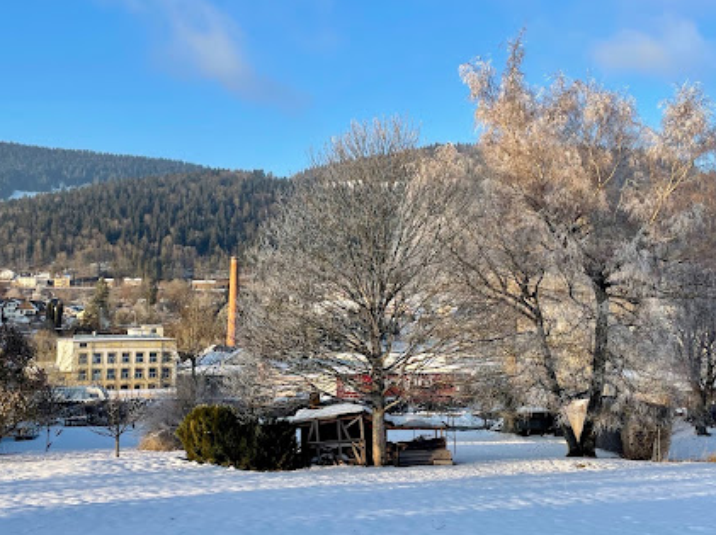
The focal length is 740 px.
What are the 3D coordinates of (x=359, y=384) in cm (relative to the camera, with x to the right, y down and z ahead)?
(4, 298, 1894)

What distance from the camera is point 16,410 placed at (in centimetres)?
2525

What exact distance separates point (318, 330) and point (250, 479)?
3950mm

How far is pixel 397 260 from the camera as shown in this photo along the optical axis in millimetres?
18327

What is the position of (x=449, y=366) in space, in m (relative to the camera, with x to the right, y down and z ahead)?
(2.39, 2.57, 19.37)

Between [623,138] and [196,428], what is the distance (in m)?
14.5

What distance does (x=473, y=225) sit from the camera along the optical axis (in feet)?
66.0

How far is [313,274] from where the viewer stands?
18.3m

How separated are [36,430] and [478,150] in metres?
31.6

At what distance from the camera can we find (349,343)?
62.0 ft

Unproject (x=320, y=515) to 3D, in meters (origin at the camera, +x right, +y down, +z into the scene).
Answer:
(-0.60, 3.99, 11.97)

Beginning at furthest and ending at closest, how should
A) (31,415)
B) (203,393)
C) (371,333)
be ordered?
(203,393) > (31,415) > (371,333)

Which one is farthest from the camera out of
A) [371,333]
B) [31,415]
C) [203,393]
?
[203,393]

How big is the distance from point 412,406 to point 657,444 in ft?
24.9

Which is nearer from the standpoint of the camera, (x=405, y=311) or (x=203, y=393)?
(x=405, y=311)

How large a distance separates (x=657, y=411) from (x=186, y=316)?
56.2 meters

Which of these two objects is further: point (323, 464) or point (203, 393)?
point (203, 393)

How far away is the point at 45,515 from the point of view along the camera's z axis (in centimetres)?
1242

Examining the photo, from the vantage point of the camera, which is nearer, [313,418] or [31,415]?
[313,418]

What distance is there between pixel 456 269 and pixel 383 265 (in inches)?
94.2

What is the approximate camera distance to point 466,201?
20115 mm

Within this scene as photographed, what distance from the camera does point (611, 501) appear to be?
512 inches

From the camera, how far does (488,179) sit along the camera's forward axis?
68.4ft
